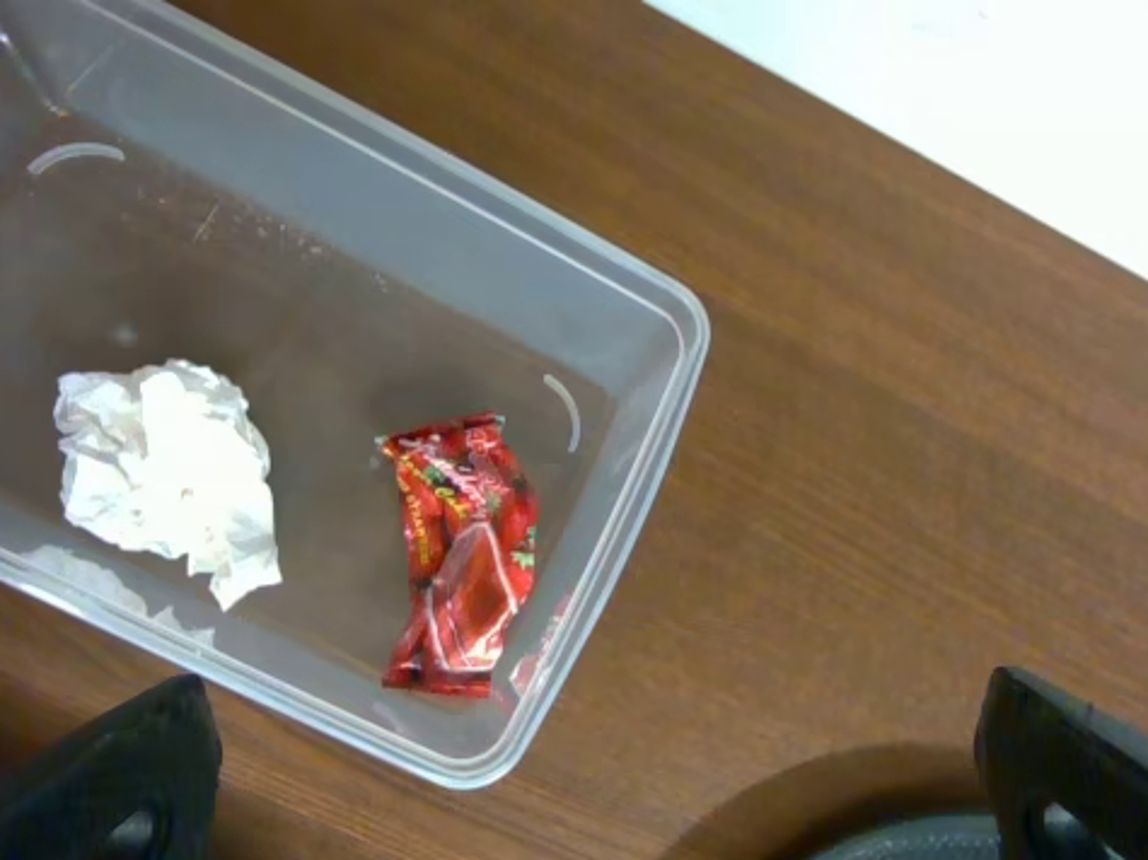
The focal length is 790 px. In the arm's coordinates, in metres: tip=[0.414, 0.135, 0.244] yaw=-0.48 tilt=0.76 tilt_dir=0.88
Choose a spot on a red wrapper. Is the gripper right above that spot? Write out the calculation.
Red wrapper: pixel (470, 503)
Where the gripper would land: (489, 677)
Gap right in the picture ≈ -0.011 m
Gap up in the picture ≈ 0.069 m
Picture right, in the arm's axes = (cos(yaw), sin(yaw)) = (cos(-0.48), sin(-0.48)) = (0.887, -0.462)
Picture up, in the arm's axes = (-sin(yaw), cos(yaw)) = (0.462, 0.887)
Move = gap right × picture right + gap up × picture up = -0.011 × (0.887, -0.462) + 0.069 × (0.462, 0.887) = (0.022, 0.066) m
Goal = tip + move = (0.414, 0.135) + (0.022, 0.066) = (0.436, 0.201) m
Distance to move = √(0.022² + 0.066²) = 0.070 m
Lined up (within 0.02 m)? 0.070 ≥ 0.02, so no
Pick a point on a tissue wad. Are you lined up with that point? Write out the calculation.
Tissue wad: pixel (163, 448)
Where the gripper would land: (489, 677)
Gap right in the picture ≈ -0.123 m
Gap up in the picture ≈ 0.079 m
Picture right, in the arm's axes = (cos(yaw), sin(yaw)) = (cos(-0.48), sin(-0.48)) = (0.887, -0.462)
Picture up, in the arm's axes = (-sin(yaw), cos(yaw)) = (0.462, 0.887)
Move = gap right × picture right + gap up × picture up = -0.123 × (0.887, -0.462) + 0.079 × (0.462, 0.887) = (-0.073, 0.127) m
Goal = tip + move = (0.414, 0.135) + (-0.073, 0.127) = (0.341, 0.262) m
Distance to move = √((-0.073)² + 0.127²) = 0.146 m
Lined up (within 0.02 m)? 0.146 ≥ 0.02, so no
